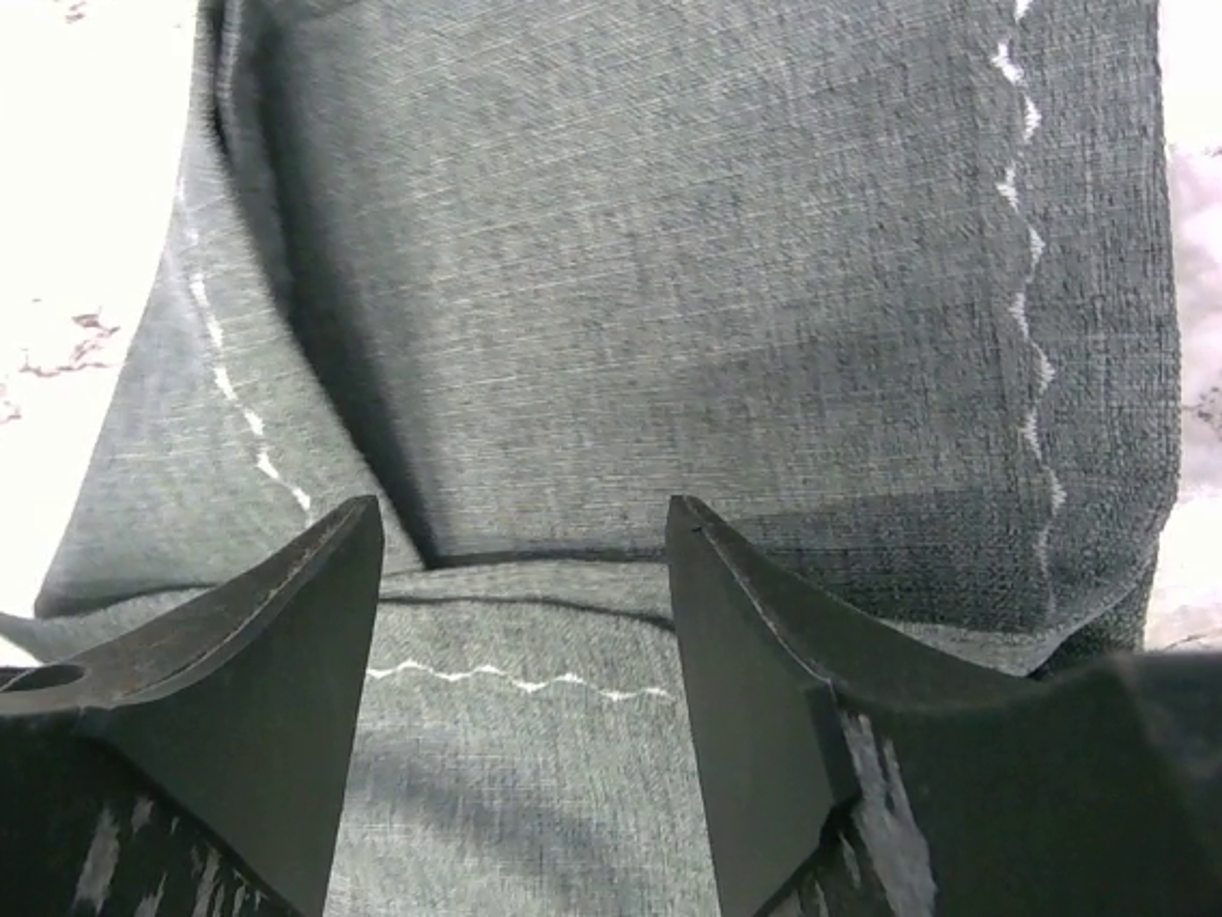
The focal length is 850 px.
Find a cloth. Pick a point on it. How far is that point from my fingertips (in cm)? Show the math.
Where the fingertips would meet: pixel (522, 516), depth: about 14.9 cm
Cloth: pixel (597, 201), depth: about 18.3 cm
Ahead = object depth - fingertip depth = 18.3 - 14.9 = 3.4 cm
Right of the fingertips: about 1.5 cm
Down from the fingertips: about -6.4 cm
Total distance = sqrt(ahead^2 + right^2 + down^2) = sqrt(3.4^2 + 1.5^2 + (-6.4)^2) = 7.4 cm
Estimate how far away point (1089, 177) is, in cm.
14.0
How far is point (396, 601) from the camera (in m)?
0.218
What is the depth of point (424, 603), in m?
0.215
